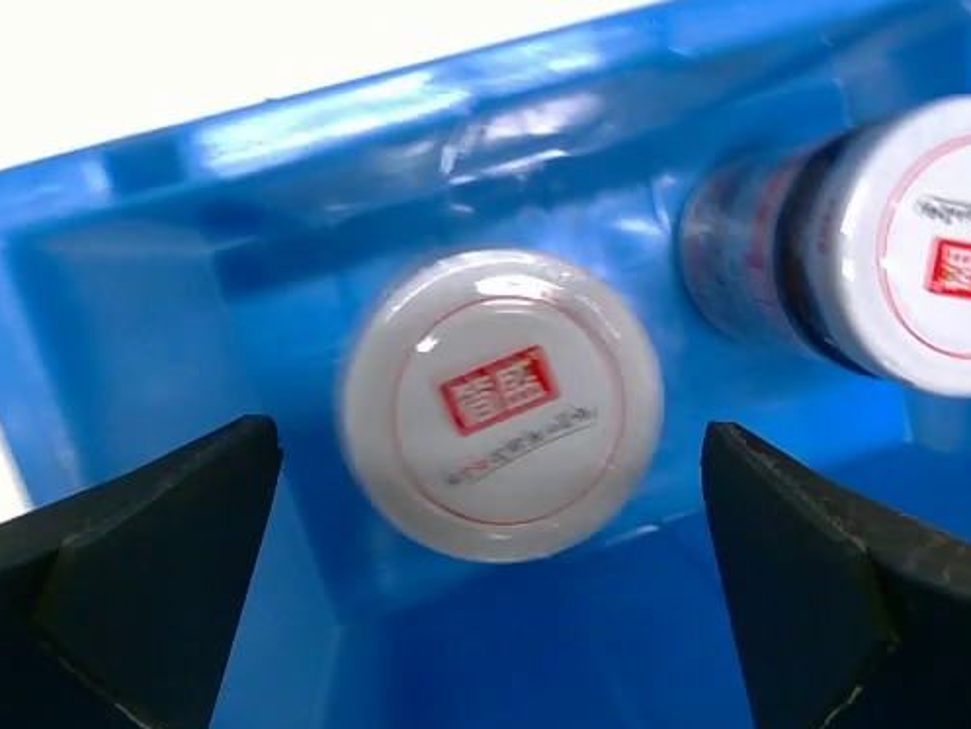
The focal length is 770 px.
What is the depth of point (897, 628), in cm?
7.3
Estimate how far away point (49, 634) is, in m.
0.080
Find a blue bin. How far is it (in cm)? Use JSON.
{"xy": [151, 286], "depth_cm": 17.2}
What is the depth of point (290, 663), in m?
0.190
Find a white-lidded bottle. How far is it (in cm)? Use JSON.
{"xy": [925, 251], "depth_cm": 15.4}
